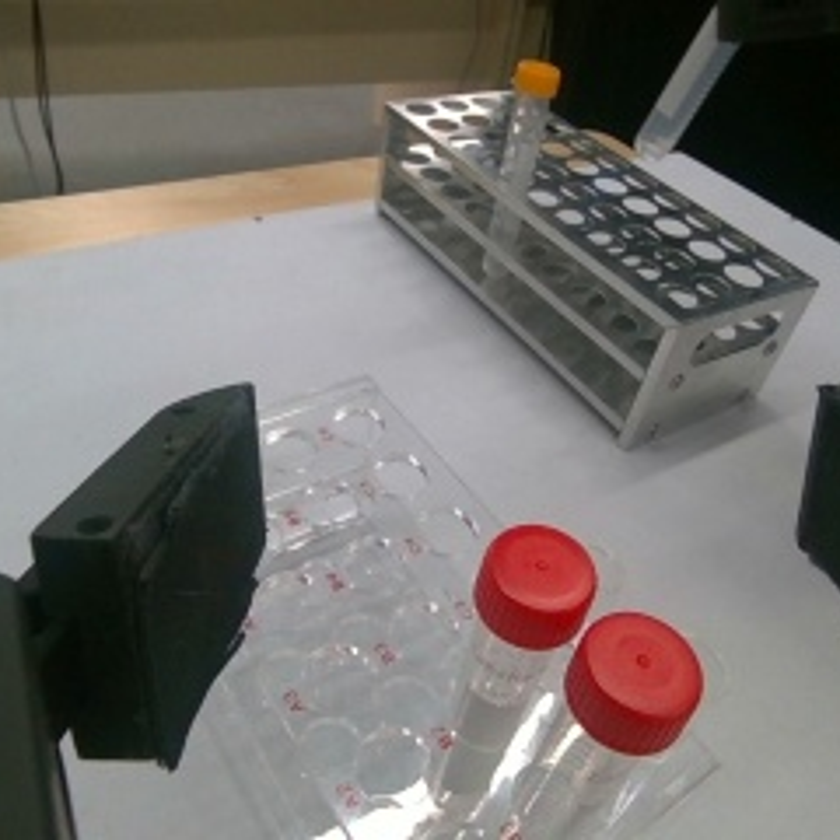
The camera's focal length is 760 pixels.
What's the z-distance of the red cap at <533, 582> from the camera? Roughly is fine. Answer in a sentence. Relative to the camera, the red cap at <533, 582> sits at a depth of 5 inches.
